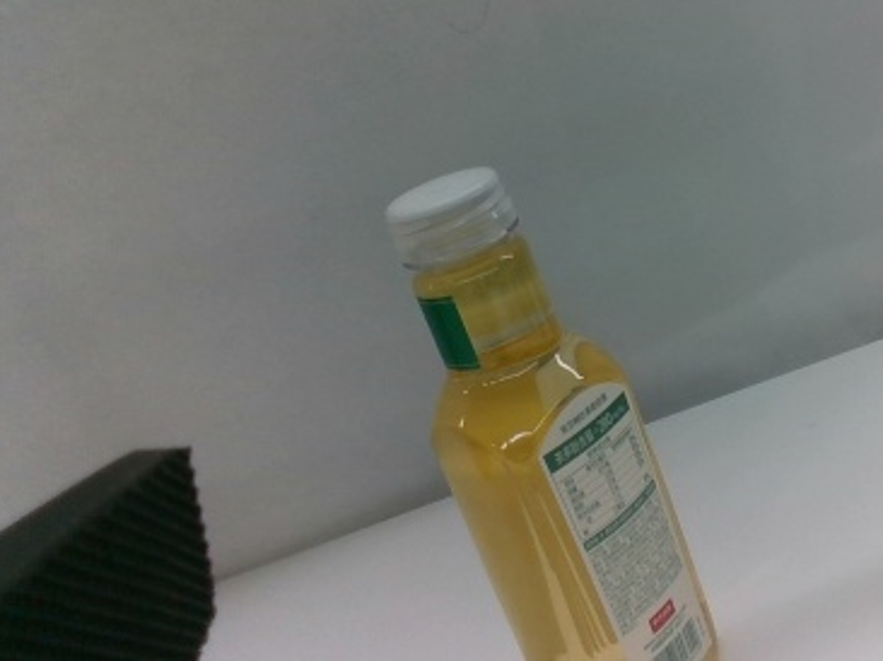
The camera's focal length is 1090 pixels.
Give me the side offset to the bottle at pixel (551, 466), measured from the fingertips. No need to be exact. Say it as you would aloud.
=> left three centimetres
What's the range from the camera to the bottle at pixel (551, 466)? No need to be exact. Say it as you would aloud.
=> thirty-five centimetres
